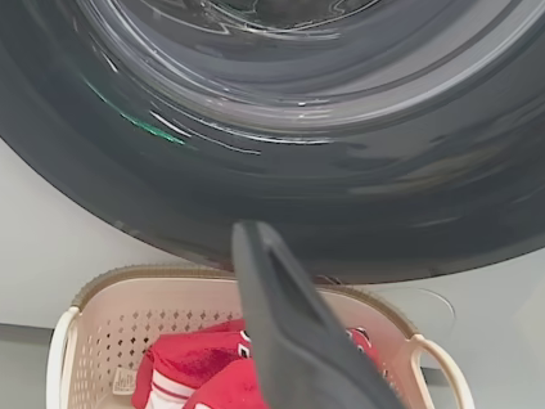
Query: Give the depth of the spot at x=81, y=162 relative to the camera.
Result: roughly 41.0cm
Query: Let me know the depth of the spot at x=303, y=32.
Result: roughly 46.2cm
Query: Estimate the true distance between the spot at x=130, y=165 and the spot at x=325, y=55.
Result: roughly 15.3cm
